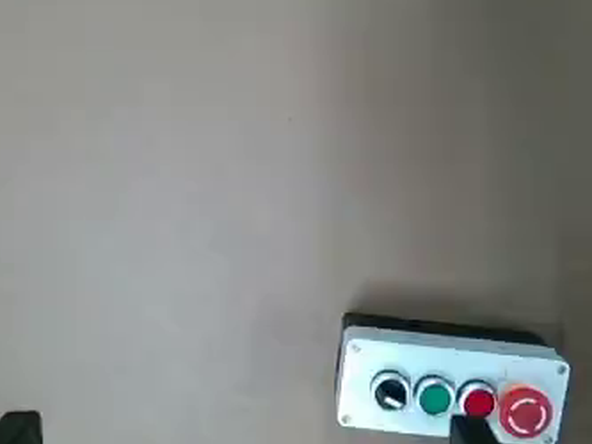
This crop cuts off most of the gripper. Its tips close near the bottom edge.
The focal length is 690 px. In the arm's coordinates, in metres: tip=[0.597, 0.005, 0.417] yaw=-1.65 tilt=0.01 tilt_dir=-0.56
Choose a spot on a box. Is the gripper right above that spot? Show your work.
Box: at (454, 388)
Spot straight below the gripper: (282, 205)
Error right in the picture ≈ 0.130 m
Error up in the picture ≈ -0.131 m
Picture right, in the arm's axes = (cos(yaw), sin(yaw)) = (cos(-1.65), sin(-1.65)) = (-0.079, -0.997)
Picture up, in the arm's axes = (-sin(yaw), cos(yaw)) = (0.997, -0.079)
Move = error right * picture right + error up * picture up = 0.130 * (-0.079, -0.997) + (-0.131) * (0.997, -0.079) = (-0.141, -0.119) m
Goal = tip + move = (0.597, 0.005) + (-0.141, -0.119) = (0.456, -0.114) m
Distance to move = sqrt((-0.141)^2 + (-0.119)^2) = 0.185 m
Lined up (within 0.02 m)? 0.185 >= 0.02, so no
